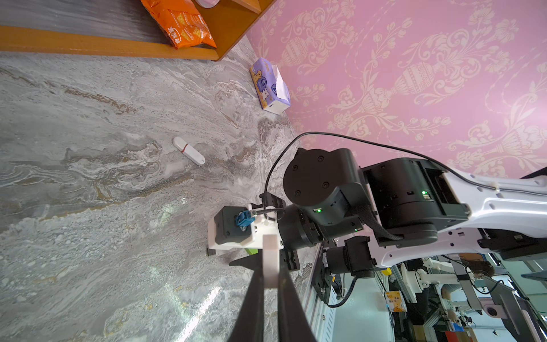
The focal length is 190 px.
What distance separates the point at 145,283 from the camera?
0.710 feet

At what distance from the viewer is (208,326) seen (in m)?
0.25

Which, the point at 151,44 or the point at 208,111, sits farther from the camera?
the point at 208,111

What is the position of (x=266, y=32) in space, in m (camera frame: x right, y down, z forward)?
(-0.019, -0.469, 0.709)

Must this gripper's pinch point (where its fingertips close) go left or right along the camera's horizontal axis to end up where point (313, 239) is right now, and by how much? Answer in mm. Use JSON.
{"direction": "right", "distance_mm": 54}

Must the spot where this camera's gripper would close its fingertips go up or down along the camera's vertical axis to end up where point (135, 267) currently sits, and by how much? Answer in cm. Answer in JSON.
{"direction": "down", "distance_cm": 5.4}

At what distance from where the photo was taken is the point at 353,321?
1.845 feet

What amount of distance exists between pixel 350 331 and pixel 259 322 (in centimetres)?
63.8

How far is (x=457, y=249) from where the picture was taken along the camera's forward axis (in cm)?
33.4

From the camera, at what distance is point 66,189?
19.3 centimetres

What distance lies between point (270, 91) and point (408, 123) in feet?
1.53

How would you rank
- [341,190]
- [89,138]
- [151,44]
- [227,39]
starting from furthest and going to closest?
1. [227,39]
2. [151,44]
3. [89,138]
4. [341,190]

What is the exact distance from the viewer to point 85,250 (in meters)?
0.19

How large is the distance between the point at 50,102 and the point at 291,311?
0.996 feet

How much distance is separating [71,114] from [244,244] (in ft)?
0.79

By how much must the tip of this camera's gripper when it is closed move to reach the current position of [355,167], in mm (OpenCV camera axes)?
(76, -51, 78)

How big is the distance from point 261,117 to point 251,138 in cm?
10.2

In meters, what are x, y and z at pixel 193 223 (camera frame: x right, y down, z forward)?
(-0.116, 0.077, 0.287)

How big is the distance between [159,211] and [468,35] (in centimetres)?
81.7

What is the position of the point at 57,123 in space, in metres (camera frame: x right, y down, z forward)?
(-0.229, -0.045, 0.204)

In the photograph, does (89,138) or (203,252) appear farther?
(203,252)

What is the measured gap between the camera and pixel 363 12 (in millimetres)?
579

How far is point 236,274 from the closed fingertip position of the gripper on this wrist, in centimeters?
25.1

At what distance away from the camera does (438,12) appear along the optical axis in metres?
0.52

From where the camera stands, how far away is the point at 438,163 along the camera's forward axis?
230 mm

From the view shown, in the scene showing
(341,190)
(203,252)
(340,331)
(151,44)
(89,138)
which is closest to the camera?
(341,190)

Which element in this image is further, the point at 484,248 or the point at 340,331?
the point at 340,331
